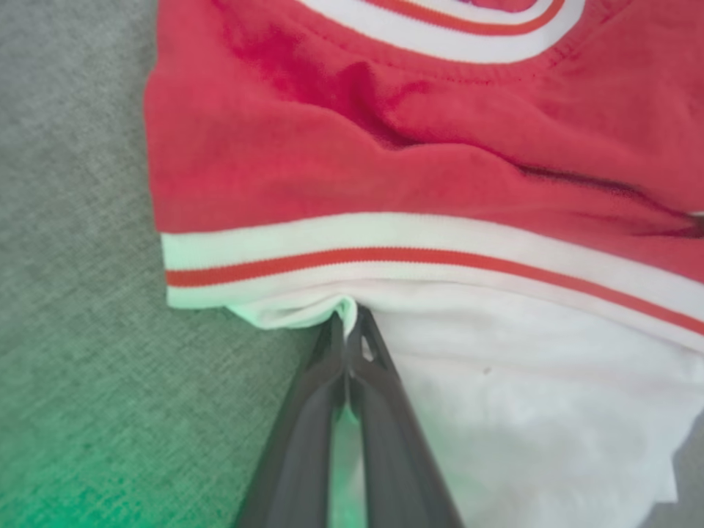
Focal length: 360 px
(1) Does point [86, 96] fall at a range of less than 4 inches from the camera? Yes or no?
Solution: Yes
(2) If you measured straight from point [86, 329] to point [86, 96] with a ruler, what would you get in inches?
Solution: 2.0
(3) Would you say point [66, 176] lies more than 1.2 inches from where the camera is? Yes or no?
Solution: Yes
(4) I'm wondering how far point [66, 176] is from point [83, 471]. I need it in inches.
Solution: 2.4
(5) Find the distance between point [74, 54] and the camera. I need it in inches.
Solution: 2.9
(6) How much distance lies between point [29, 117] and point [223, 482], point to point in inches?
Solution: 3.5
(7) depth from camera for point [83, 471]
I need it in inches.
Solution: 2.8
